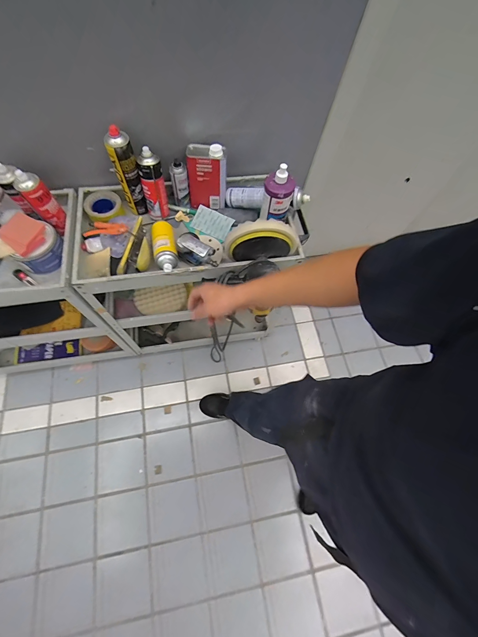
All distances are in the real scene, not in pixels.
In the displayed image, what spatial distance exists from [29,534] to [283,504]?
103.0cm

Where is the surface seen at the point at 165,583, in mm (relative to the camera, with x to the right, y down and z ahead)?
(-283, 1016, 1055)

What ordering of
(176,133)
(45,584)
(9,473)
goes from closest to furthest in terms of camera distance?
(176,133) → (45,584) → (9,473)

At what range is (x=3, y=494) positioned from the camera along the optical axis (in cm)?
115.7

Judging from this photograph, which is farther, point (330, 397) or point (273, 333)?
point (273, 333)

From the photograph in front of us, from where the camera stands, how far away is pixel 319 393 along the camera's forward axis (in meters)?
0.523

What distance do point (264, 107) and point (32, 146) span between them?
68.0 centimetres

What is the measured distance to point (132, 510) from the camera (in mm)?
1152

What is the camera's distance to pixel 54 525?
1.117m

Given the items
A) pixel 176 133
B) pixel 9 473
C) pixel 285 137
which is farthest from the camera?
pixel 9 473

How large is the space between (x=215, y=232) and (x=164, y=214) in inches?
6.89

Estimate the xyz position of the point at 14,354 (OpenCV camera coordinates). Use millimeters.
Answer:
(-1031, 165, 1262)

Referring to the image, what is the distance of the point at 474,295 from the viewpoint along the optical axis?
9.97 inches

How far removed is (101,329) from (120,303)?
11.7cm

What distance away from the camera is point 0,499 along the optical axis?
1.148 metres

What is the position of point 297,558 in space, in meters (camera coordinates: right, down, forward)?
(0.237, 0.968, 1.111)

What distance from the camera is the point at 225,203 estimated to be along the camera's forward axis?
92.4 centimetres

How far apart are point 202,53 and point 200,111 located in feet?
0.460

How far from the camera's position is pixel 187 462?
4.055 feet

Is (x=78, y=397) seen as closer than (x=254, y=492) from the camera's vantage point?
No

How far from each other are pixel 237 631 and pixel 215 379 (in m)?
0.924

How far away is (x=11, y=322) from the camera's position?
993mm

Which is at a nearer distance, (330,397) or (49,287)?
(330,397)
